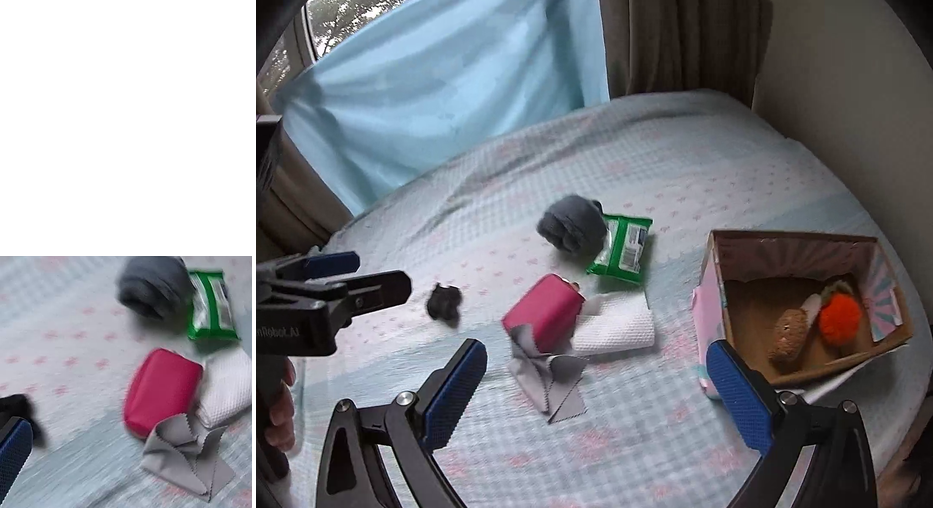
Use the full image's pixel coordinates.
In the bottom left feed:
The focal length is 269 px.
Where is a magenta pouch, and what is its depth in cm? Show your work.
Location: (160, 389)
Edge pixels: (141, 439), (179, 355)
Apparent size = √((179 − 141)² + (439 − 355)²) = 92 px
Physical size ≈ 10.4 cm
Distance from the camera = focal length × physical size ÷ apparent size = 269 × 10.4 ÷ 92 = 30.4 cm
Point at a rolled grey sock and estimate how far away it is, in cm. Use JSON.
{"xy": [152, 289], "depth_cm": 30.8}
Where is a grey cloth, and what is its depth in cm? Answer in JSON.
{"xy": [186, 456], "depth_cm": 28.9}
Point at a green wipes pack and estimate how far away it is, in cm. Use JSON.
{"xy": [211, 306], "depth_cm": 34.0}
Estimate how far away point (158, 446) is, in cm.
27.4
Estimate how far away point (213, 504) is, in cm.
27.1
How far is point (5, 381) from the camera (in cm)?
30.7
